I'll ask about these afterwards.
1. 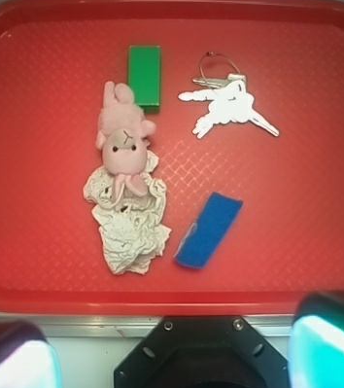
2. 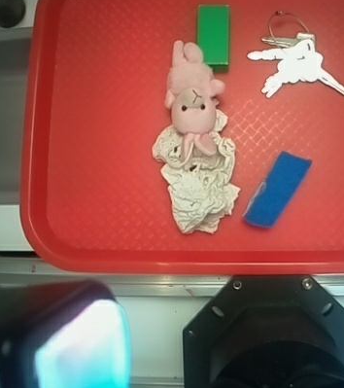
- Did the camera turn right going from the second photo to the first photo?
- yes
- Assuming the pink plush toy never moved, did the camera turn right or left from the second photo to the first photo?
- right
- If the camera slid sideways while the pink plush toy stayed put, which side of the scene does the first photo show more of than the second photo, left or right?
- right
